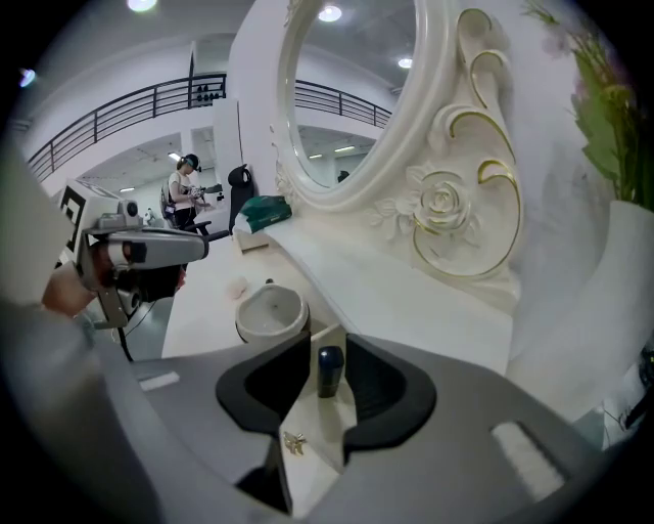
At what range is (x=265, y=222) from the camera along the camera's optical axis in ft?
1.343

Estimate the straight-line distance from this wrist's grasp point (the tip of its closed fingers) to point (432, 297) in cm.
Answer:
13.7

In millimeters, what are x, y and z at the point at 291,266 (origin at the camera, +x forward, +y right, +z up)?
(406, -102, -23)

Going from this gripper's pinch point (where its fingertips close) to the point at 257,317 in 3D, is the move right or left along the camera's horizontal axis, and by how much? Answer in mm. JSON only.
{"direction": "left", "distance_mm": 100}

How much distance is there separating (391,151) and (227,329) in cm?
36.9

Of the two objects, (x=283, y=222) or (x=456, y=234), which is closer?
(x=456, y=234)

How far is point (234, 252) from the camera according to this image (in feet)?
1.624

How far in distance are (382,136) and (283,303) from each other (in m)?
0.277

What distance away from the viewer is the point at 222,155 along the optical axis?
46.22 inches

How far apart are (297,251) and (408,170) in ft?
0.711

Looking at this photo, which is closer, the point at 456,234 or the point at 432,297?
the point at 456,234

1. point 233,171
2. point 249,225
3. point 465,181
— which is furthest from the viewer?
point 233,171

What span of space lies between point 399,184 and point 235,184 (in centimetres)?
138.9

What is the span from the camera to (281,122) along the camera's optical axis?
1.259ft

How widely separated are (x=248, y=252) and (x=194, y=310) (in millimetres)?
263

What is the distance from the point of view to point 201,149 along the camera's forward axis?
2385 millimetres

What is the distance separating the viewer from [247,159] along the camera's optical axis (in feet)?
3.437

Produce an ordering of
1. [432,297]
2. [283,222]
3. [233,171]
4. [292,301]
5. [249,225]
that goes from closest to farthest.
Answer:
[432,297] → [292,301] → [249,225] → [283,222] → [233,171]

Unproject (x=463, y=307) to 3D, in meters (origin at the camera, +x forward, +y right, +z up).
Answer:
(0.135, 0.149, -0.055)

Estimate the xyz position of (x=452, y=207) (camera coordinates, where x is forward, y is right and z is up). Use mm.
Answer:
(126, 122, 51)

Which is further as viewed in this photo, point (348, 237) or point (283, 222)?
point (283, 222)

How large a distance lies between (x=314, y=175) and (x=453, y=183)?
0.350 m

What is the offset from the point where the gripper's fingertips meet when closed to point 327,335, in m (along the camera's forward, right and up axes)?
(0.055, 0.005, -0.033)

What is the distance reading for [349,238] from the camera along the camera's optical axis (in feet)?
0.983

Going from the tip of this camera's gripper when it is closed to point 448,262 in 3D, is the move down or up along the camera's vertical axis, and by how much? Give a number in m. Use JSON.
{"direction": "up", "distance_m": 0.048}

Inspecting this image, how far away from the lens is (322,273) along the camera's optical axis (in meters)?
0.214

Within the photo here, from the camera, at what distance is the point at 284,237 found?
1.125 feet
